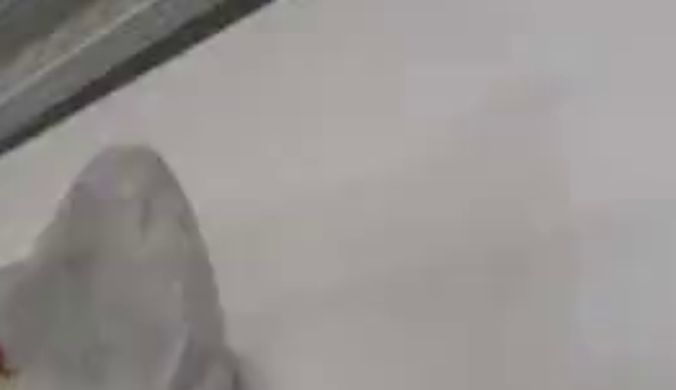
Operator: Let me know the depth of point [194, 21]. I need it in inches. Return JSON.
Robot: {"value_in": 38.1}
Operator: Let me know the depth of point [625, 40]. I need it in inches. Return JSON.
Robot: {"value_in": 12.3}
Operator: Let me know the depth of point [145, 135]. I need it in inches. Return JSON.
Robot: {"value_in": 18.7}
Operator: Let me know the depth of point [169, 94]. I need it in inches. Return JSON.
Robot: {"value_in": 19.7}
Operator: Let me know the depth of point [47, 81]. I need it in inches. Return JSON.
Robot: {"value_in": 36.3}
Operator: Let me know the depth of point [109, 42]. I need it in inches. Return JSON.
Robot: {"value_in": 35.7}
